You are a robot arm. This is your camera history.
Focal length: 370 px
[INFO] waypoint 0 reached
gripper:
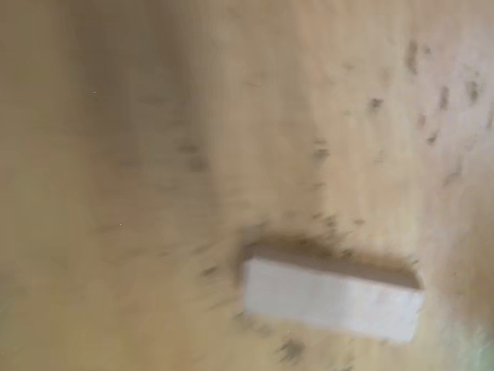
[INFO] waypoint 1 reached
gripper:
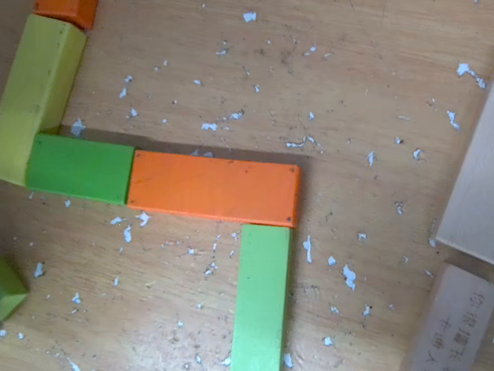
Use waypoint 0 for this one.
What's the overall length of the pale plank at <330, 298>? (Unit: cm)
approximately 7.3 centimeters
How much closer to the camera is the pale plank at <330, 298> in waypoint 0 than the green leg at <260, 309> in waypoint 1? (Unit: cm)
2.8 centimeters
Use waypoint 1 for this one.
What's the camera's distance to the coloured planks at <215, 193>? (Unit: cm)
approximately 18.6 centimeters
